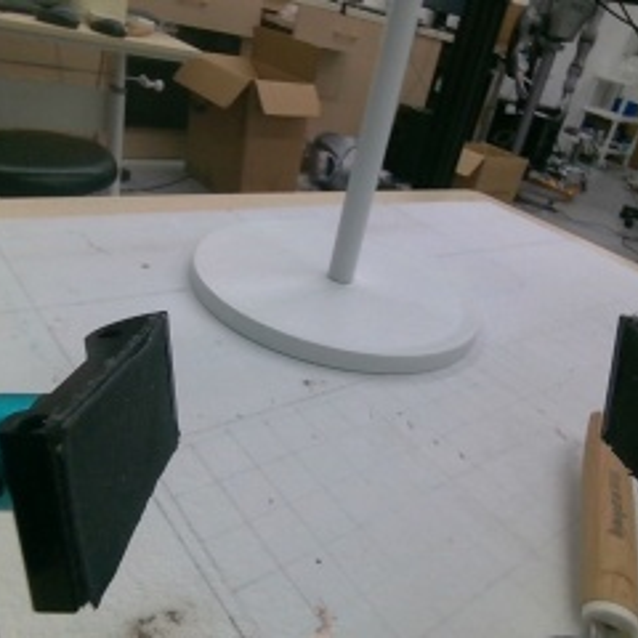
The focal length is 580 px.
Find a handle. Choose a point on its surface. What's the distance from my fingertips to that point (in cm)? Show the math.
Where the fingertips would meet: at (384, 357), depth ≈ 11.4 cm
Handle: at (612, 525), depth ≈ 23.7 cm
Forward = object depth - fingertip depth = 23.7 - 11.4 = 12.3 cm
Right of the fingertips ≈ 10.5 cm
Down from the fingertips ≈ 7.8 cm
Distance = √(forward² + right² + down²) = √(12.3² + 10.5² + 7.8²) = 18.0 cm
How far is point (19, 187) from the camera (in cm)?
109.2
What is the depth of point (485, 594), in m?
0.22
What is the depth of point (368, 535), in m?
0.23
